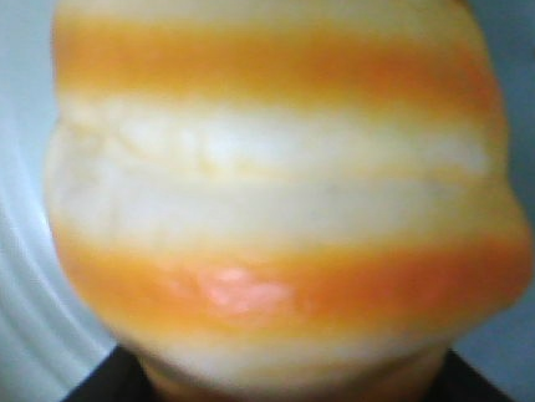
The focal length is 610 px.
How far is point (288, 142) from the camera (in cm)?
6.8
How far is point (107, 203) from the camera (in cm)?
7.2
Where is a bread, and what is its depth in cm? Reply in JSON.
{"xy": [286, 214], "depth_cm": 6.7}
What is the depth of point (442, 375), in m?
0.087
